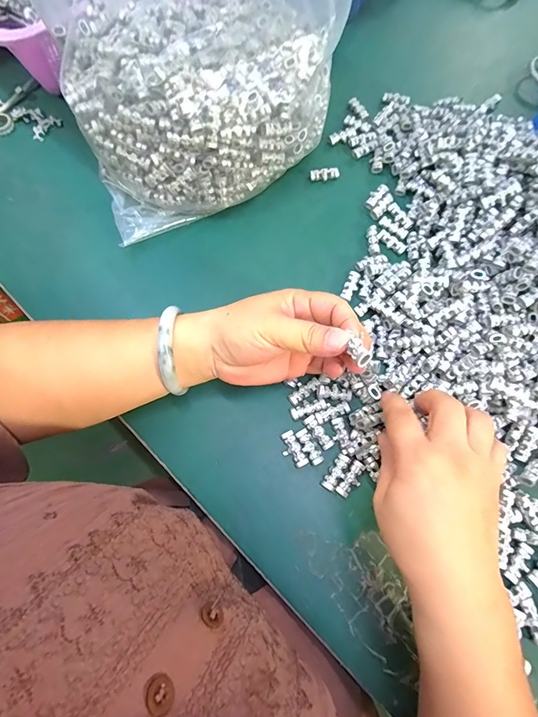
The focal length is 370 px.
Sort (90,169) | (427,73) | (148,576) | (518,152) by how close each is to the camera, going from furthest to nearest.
1. (427,73)
2. (90,169)
3. (518,152)
4. (148,576)

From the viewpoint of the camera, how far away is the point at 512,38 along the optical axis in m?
0.46

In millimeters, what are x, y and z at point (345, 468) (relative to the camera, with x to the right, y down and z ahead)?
(61, 88, 298)

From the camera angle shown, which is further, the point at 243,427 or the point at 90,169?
the point at 90,169

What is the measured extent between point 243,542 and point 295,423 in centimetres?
9.9

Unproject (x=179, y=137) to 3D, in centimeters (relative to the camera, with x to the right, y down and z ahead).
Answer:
(-7.2, -17.9, 30.2)

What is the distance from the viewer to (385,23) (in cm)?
46.8

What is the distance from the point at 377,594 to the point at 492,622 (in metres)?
0.10

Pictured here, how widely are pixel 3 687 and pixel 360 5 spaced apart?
67.8 centimetres

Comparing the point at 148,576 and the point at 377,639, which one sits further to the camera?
the point at 377,639

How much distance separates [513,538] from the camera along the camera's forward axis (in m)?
0.29

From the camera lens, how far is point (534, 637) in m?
0.27

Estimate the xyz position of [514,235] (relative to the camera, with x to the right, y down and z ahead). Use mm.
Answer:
(217, -108, 329)

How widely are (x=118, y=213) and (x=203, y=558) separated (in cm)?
30.7

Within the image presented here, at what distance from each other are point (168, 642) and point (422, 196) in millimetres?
410

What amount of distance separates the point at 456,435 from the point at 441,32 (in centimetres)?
52.5

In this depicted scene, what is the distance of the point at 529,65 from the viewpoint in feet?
1.45

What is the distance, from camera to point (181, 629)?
176mm

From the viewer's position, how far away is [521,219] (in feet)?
1.05

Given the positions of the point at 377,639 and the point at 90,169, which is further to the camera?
the point at 90,169

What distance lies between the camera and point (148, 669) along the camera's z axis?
0.16 meters

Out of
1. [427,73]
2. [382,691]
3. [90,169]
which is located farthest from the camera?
[427,73]

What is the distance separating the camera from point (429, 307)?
0.33m
